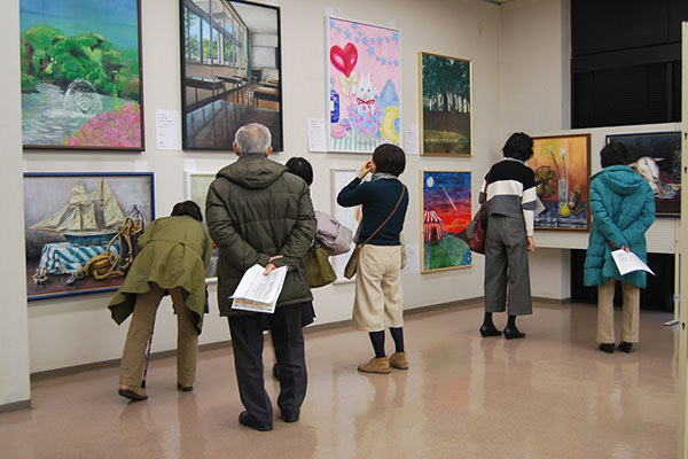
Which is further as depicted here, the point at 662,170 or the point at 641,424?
the point at 662,170

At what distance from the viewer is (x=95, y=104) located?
557 cm

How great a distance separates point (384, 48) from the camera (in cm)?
783

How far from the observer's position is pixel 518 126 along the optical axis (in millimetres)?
9172

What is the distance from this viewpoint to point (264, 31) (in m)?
6.65

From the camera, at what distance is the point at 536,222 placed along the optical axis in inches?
341

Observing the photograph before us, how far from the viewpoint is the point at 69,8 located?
17.7 feet

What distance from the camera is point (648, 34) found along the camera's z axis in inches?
319

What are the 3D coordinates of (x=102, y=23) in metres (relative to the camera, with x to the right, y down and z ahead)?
(-1.88, -1.60, 5.58)

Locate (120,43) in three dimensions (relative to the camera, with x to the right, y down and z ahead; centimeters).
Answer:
(-177, -148, 569)

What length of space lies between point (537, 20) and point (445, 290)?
11.7 ft

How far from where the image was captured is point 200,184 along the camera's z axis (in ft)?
20.5

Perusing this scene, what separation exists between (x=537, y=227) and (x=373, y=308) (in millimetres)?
3974

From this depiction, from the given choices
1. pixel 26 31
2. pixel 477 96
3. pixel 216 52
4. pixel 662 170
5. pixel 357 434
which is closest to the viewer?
pixel 357 434

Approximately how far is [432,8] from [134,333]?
553 centimetres

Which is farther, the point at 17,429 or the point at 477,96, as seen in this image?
the point at 477,96

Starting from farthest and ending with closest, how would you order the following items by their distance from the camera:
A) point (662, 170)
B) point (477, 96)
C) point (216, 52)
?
point (477, 96), point (662, 170), point (216, 52)

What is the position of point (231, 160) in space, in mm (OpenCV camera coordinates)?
(-1026, -630, 6516)

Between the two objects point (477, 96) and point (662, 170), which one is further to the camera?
point (477, 96)

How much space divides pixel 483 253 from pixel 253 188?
3369 mm

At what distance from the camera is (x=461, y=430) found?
415cm

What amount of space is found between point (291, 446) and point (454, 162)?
5477 millimetres

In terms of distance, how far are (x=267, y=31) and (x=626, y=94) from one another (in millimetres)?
4342
